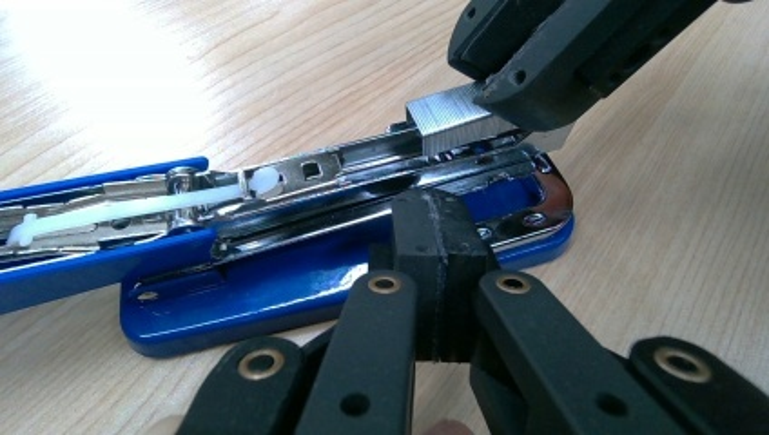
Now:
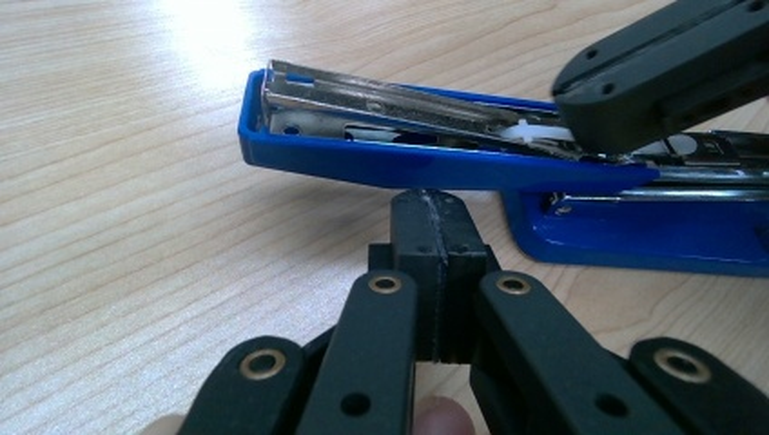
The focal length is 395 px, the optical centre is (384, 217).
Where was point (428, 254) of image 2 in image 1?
on the gripper
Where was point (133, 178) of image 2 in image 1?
out of view
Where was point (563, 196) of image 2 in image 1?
[133, 285]
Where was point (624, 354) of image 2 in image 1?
on the gripper
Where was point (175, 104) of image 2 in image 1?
out of view
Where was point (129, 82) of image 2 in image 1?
out of view
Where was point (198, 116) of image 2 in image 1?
out of view
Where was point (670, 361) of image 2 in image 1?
on the gripper
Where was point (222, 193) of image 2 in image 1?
out of view
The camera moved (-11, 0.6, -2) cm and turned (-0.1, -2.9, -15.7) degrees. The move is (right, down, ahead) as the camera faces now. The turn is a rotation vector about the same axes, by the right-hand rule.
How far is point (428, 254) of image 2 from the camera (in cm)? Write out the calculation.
Match in image 1: it moves with the camera, so can't triangulate
Depth by eye ≈ 6.1 cm
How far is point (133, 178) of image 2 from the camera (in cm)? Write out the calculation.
Match in image 1: out of view, so can't triangulate
Depth by eye ≈ 12.0 cm
